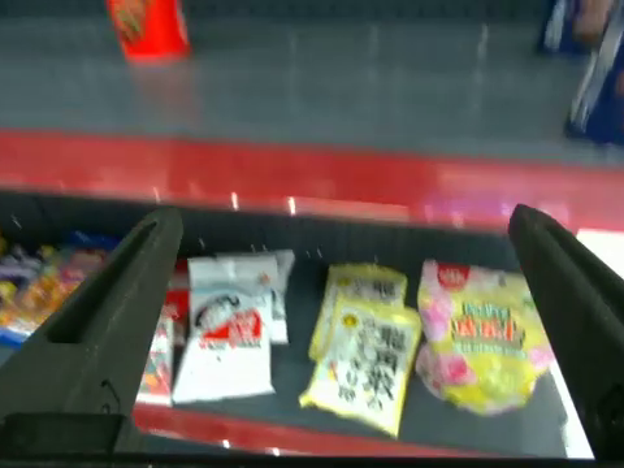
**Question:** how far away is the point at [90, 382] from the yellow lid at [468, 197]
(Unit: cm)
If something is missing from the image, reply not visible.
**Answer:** not visible

**Question:** Give a pixel on a grey shelf, and its distance along the optical axis in cm. If something is missing from the image, reply not visible.
**Answer:** [285, 90], 35.1 cm

**Question:** What's the depth of the point at [254, 202] in this frame in cm?
**Answer:** 28.7 cm.

